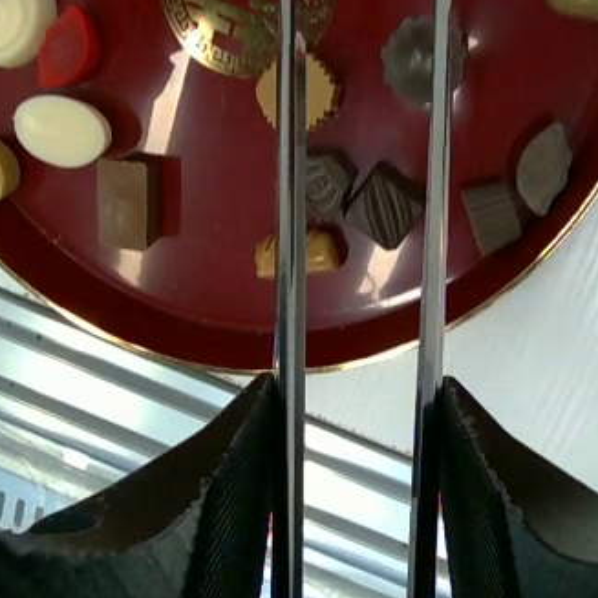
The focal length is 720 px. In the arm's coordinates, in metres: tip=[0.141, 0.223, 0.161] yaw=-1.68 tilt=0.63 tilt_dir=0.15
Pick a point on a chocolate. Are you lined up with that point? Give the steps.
Chocolate: pixel (386, 207)
Going straight down, the gripper lands at: (428, 258)
Error right in the picture ≈ -0.015 m
Error up in the picture ≈ 0.021 m
Picture right, in the arm's axes = (cos(yaw), sin(yaw)) = (cos(-1.68), sin(-1.68)) = (-0.109, -0.994)
Picture up, in the arm's axes = (-sin(yaw), cos(yaw)) = (0.994, -0.109)
Move = error right * picture right + error up * picture up = -0.015 * (-0.109, -0.994) + 0.021 * (0.994, -0.109) = (0.023, 0.013) m
Target = tip + move = (0.141, 0.223) + (0.023, 0.013) = (0.164, 0.236) m
Length of the move = sqrt(0.023^2 + 0.013^2) = 0.026 m
Lined up (within 0.02 m)? 0.026 >= 0.02, so no
